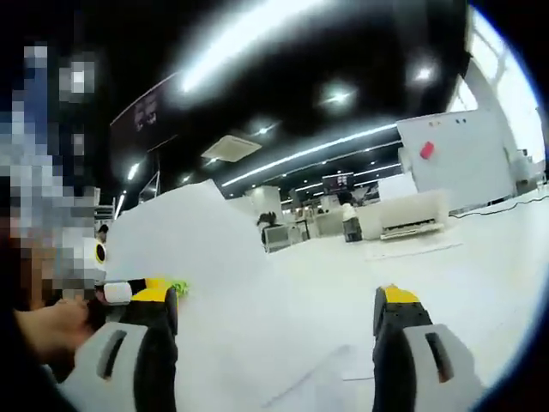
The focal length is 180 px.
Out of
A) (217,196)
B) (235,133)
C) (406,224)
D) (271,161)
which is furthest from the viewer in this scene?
(271,161)

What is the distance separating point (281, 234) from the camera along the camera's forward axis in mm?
3185

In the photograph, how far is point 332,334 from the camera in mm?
154

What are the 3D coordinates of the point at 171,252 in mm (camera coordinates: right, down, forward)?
(-130, 56, 197)

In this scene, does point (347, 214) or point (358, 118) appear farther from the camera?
point (358, 118)

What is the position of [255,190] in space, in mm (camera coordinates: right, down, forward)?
(-638, -588, 5742)

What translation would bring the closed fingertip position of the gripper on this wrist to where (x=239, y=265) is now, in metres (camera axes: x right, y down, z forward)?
(-0.056, 0.017, 0.090)

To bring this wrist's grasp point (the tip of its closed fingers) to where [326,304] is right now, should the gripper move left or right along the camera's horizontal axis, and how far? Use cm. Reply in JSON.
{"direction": "right", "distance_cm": 6.5}

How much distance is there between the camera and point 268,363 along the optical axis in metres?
0.122

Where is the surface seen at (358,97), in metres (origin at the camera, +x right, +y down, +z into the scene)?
(1.492, -1.999, 2.548)

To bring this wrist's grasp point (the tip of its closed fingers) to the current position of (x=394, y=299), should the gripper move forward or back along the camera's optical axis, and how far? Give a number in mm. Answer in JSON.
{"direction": "back", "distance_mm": 57}

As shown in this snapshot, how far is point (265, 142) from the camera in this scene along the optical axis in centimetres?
368.0

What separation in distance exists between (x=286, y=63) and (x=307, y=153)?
260.3 cm

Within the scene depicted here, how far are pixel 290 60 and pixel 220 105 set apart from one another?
125.3 cm

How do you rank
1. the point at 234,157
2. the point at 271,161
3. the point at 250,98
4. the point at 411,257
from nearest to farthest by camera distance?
the point at 411,257 < the point at 250,98 < the point at 234,157 < the point at 271,161

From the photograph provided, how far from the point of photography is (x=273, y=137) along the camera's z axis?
3528 mm

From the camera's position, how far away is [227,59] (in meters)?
1.572

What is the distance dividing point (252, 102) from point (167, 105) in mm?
2263

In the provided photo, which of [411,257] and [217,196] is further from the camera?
[411,257]

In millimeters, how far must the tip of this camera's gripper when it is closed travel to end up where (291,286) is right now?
241

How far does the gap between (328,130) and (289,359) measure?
158.10 inches

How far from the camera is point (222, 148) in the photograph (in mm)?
3203

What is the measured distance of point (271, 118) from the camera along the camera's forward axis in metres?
2.957

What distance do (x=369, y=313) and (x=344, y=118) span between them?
3.762 m

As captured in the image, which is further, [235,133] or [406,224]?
[235,133]

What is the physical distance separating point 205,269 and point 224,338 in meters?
0.092

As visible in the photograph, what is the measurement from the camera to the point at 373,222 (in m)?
0.652
